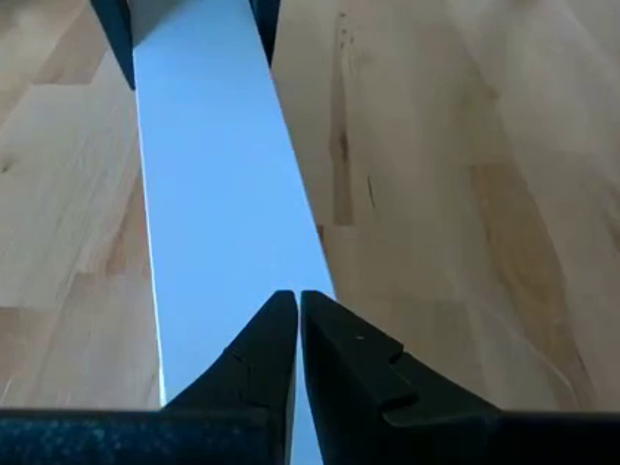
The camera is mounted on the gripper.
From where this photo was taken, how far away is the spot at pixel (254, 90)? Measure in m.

0.167 m

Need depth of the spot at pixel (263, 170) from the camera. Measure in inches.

5.8 in

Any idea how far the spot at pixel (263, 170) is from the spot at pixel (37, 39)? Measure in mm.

325 mm

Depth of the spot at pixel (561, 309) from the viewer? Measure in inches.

8.4 in

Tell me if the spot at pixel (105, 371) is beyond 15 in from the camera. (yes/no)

No

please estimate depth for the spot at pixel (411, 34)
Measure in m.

0.367 m

